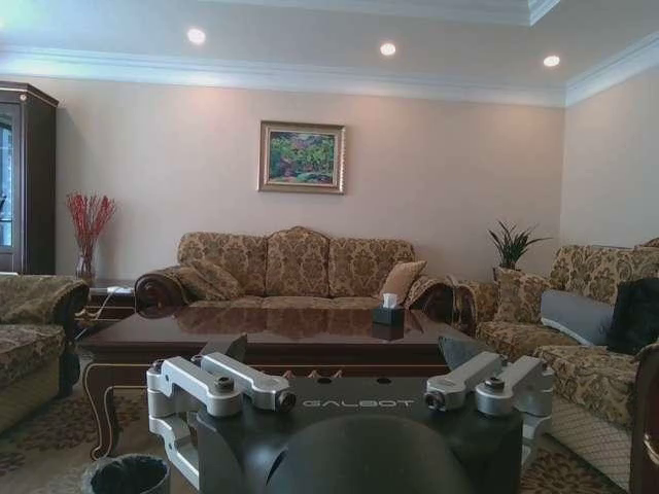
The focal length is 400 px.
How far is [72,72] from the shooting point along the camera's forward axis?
3.482 meters

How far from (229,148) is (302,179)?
0.712 metres

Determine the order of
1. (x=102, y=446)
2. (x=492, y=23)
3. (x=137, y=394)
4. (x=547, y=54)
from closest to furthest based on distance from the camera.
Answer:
(x=102, y=446) < (x=137, y=394) < (x=492, y=23) < (x=547, y=54)

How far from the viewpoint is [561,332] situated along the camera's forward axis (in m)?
2.175

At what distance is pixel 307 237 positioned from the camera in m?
3.487

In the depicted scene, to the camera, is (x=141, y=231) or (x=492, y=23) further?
(x=141, y=231)

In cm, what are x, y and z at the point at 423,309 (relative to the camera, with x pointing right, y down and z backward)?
(70.9, 42.6, -287.9)

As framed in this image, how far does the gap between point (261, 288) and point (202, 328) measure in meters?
1.491

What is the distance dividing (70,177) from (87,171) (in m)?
0.151

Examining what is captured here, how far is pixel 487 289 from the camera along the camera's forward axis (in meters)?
2.593

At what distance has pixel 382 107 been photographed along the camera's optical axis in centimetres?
374.3

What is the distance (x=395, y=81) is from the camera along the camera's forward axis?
12.288 feet

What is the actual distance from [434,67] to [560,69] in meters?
1.118

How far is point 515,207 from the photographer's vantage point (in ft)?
12.707

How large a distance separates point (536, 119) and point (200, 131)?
319.3 cm

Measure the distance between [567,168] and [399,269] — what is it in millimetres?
2075

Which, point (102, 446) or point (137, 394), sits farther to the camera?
point (137, 394)

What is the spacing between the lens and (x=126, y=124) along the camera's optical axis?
11.633ft

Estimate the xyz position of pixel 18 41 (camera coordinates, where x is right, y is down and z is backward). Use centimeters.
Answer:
(-255.0, -173.4, -333.6)

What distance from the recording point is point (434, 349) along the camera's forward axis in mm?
1723

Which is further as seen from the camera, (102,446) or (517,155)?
(517,155)

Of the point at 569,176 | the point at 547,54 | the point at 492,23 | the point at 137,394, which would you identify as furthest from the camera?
the point at 569,176

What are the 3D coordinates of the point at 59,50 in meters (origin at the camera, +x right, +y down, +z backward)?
(-2.278, -1.711, -3.435)
